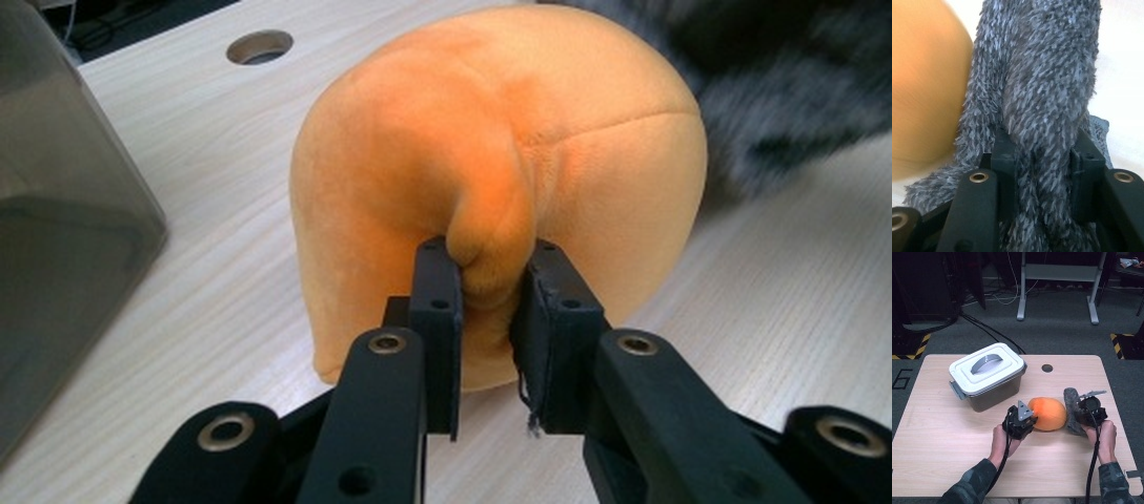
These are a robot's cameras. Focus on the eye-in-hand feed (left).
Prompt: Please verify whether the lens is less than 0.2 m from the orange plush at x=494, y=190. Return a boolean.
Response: true

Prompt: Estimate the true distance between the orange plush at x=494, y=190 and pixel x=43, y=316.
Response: Just about 19.0 cm.

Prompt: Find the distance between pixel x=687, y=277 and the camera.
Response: That's 19.8 cm.

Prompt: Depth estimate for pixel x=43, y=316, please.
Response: The camera is 17.2 cm from pixel x=43, y=316.

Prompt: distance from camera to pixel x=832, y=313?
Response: Somewhere near 18.5 cm.

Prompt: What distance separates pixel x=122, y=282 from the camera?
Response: The camera is 20.6 cm from pixel x=122, y=282.

